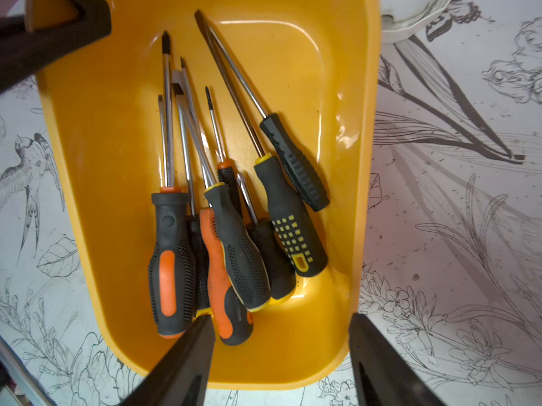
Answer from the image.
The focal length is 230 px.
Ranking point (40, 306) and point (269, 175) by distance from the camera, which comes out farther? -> Point (40, 306).
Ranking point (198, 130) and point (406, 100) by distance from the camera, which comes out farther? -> Point (406, 100).
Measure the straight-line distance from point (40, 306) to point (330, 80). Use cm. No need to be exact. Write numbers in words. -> Thirty-five centimetres.
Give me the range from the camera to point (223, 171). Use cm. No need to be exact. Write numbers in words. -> Sixteen centimetres.
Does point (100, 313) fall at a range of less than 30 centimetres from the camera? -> Yes.
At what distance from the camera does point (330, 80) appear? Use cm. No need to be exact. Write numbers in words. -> Fourteen centimetres.
